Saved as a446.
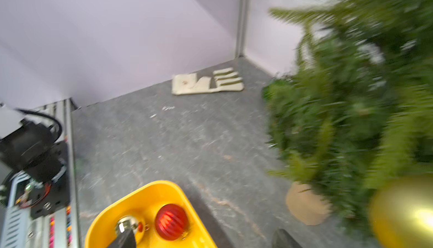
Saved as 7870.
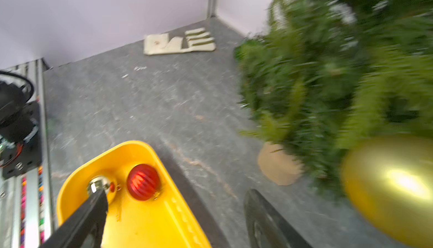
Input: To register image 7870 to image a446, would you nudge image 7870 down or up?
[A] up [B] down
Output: [B]
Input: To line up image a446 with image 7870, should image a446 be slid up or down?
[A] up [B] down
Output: [A]
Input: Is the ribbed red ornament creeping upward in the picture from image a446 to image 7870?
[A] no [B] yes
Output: [B]
